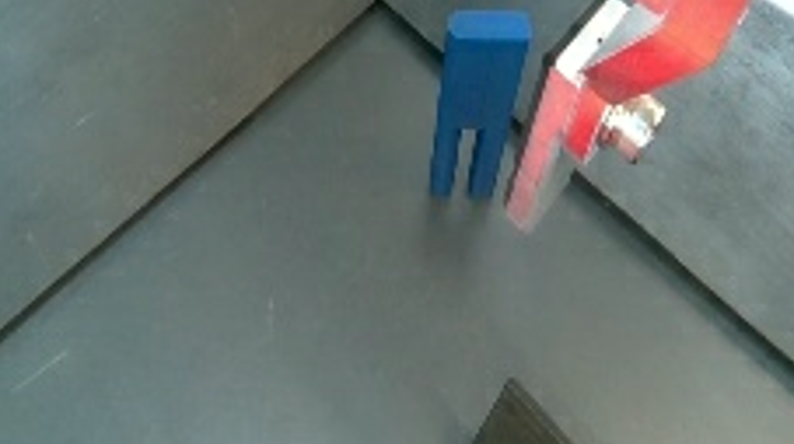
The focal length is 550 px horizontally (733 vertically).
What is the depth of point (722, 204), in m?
0.295
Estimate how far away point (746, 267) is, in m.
0.290
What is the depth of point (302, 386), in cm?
28.8
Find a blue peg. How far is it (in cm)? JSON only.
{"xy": [484, 50], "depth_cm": 26.3}
